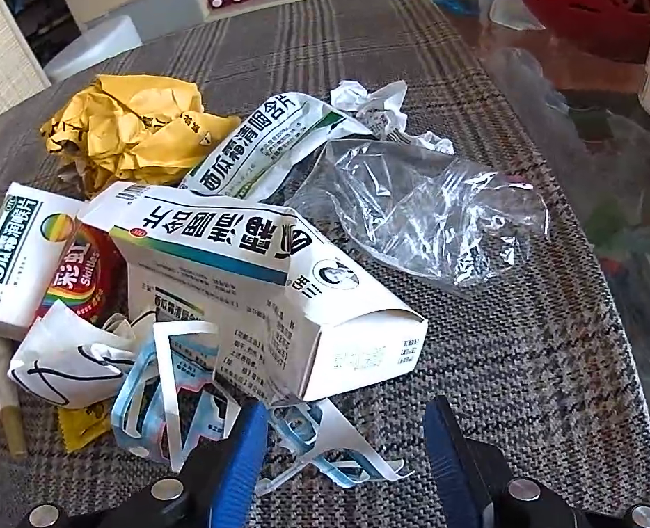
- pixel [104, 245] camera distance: 9 in
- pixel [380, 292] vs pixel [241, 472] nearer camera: pixel [241, 472]
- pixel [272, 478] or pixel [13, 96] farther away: pixel [13, 96]
